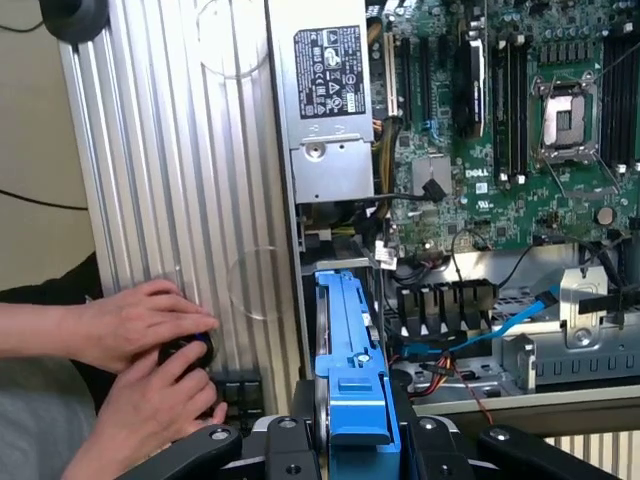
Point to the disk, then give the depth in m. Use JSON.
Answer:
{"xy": [350, 340], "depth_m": 0.141}

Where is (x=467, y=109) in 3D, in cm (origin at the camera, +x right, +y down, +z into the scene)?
(14.8, -13.5, 39.1)

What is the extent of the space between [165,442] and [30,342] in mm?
175

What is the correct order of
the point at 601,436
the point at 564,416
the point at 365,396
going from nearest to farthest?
the point at 365,396 → the point at 564,416 → the point at 601,436

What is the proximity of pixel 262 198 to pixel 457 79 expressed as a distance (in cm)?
25.6

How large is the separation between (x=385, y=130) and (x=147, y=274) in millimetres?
344

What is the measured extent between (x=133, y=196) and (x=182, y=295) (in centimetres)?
13.8

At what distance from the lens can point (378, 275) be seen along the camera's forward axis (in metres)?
0.335

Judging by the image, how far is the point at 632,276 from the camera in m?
0.483

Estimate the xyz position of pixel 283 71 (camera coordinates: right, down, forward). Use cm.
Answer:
(-2.7, -13.1, 29.7)

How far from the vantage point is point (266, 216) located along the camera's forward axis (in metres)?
0.490

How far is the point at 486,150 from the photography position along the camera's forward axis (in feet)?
1.494

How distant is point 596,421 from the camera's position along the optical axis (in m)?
0.343

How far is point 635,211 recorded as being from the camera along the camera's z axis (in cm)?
46.8

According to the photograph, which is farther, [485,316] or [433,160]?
[433,160]

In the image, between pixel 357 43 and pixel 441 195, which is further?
pixel 441 195

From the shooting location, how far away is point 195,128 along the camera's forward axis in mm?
474

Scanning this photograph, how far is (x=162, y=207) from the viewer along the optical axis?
48.7 centimetres
